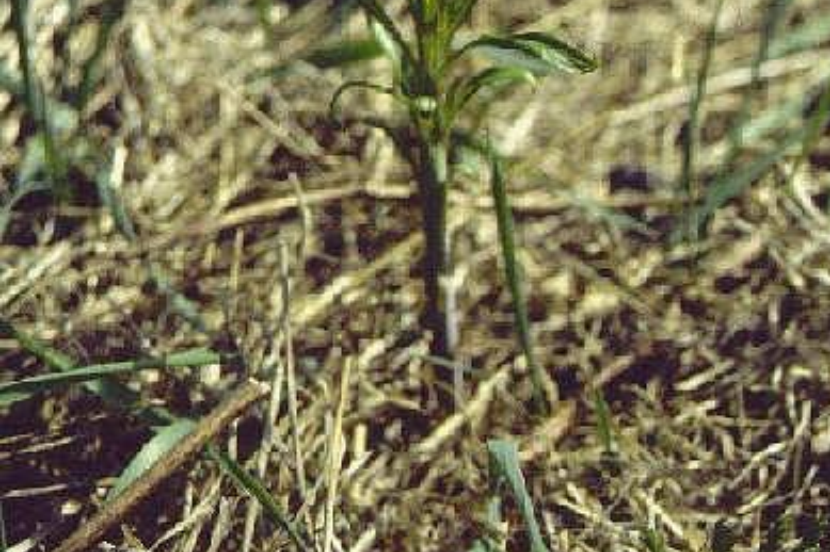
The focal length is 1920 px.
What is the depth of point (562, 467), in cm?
45.7
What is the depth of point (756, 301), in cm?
48.4
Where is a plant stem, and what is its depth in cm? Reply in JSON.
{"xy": [438, 250], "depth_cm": 45.3}
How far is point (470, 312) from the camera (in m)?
0.485
